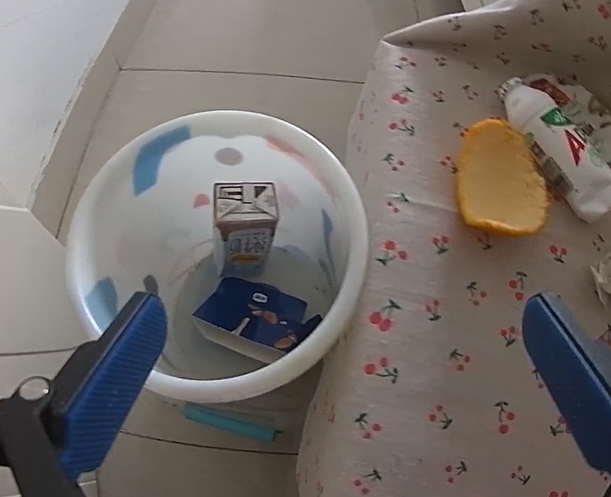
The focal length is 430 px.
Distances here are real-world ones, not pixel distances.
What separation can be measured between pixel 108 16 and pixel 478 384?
0.768 metres

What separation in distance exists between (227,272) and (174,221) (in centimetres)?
7.6

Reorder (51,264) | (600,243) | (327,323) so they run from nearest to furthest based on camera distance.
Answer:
(327,323), (600,243), (51,264)

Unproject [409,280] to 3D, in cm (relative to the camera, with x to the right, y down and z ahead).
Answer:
(5.7, 1.9, 23.2)

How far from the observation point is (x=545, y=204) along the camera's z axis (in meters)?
0.235

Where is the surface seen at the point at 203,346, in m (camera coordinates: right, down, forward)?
(-0.096, 0.093, 0.388)

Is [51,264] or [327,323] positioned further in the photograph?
[51,264]

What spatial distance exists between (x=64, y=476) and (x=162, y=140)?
0.262 m

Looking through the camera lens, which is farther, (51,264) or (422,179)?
(51,264)

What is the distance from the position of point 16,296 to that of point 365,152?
0.333 meters

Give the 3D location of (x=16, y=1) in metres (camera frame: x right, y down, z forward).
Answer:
(-0.363, -0.274, 0.363)

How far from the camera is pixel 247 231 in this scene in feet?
1.095

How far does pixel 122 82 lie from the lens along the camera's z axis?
68.9 cm

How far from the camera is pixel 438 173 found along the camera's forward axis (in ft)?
0.861

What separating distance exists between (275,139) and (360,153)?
0.202ft

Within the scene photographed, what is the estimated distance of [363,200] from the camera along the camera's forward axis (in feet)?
0.858

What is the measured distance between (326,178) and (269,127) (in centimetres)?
5.5

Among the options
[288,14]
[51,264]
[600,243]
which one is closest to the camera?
[600,243]

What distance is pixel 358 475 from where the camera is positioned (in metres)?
0.192

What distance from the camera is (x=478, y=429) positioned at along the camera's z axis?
0.665ft

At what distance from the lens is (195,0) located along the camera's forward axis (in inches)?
31.32

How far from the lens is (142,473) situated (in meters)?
0.454
